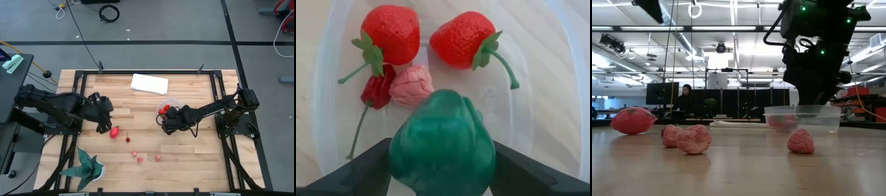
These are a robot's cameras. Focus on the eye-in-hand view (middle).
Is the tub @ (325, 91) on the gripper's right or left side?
left
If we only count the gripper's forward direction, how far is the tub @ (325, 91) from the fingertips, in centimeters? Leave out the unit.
4.0
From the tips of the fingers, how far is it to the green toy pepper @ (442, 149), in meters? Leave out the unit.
0.037
